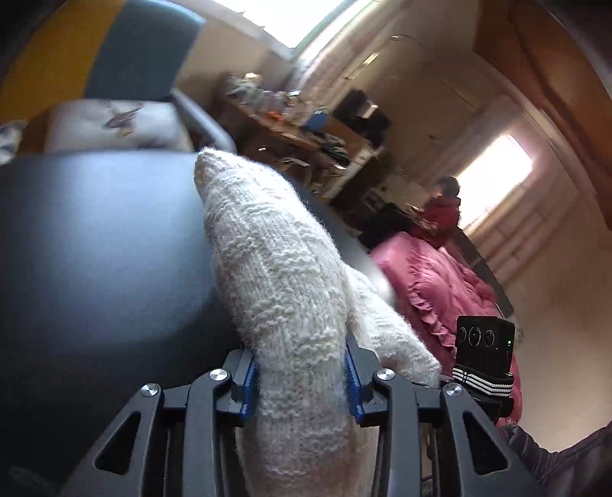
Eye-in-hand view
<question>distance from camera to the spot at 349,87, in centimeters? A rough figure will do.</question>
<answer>About 167 centimeters.</answer>
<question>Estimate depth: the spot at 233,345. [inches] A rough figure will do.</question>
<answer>About 9 inches.</answer>
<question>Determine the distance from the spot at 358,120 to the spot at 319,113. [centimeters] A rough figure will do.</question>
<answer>About 81 centimeters.</answer>
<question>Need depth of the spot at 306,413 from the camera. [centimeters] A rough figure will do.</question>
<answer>About 8 centimeters.</answer>
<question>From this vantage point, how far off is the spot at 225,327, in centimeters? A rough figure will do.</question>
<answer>About 24 centimeters.</answer>
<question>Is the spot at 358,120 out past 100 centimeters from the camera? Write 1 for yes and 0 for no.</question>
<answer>1</answer>
